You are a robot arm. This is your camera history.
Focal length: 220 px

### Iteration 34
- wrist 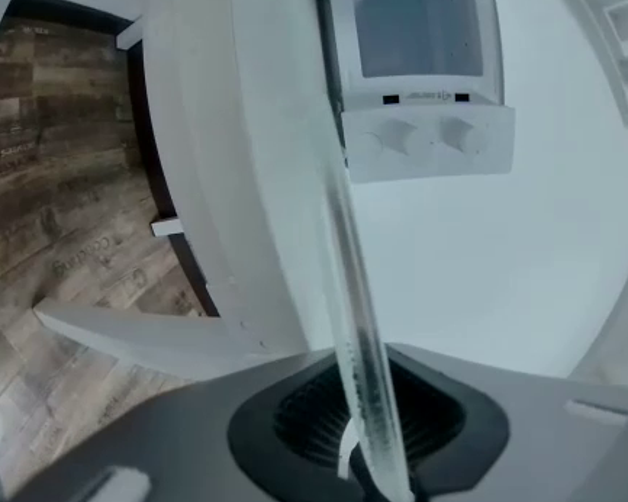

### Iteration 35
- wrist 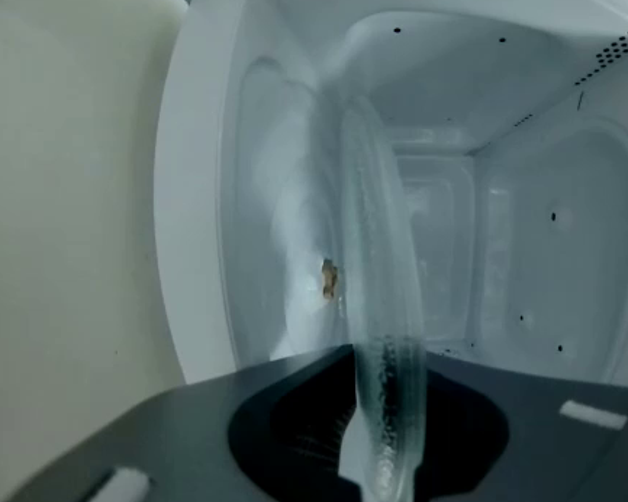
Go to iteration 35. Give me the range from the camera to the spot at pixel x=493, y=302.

approx. 20.6 cm

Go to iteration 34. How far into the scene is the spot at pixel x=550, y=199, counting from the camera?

approx. 49.0 cm


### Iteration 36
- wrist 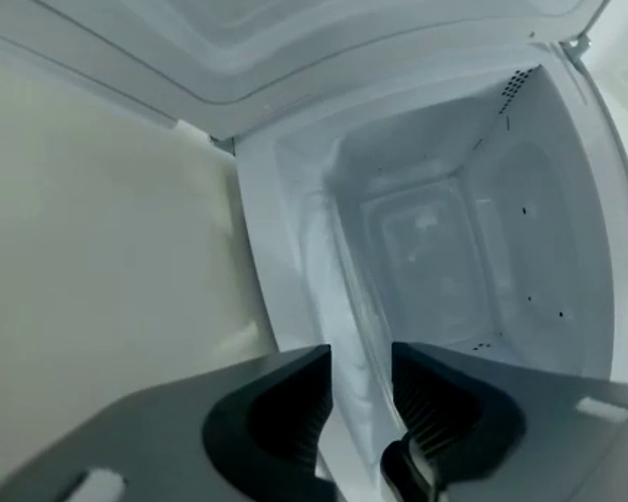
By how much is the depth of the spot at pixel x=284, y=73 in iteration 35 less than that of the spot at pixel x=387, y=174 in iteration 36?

19.7 cm

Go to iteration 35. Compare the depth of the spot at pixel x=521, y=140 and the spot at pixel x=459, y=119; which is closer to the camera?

the spot at pixel x=521, y=140

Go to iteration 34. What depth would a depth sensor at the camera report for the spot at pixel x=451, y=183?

approx. 56.8 cm

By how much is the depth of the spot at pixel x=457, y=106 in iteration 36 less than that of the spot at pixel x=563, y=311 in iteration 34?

53.1 cm

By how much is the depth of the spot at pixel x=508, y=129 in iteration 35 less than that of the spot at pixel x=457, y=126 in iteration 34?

7.8 cm

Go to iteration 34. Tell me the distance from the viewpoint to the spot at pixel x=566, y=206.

approx. 47.9 cm

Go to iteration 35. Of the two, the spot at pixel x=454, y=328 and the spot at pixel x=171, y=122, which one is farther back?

the spot at pixel x=454, y=328

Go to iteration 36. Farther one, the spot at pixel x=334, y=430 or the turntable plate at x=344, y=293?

the turntable plate at x=344, y=293

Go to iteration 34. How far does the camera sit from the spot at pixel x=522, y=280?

approx. 63.3 cm

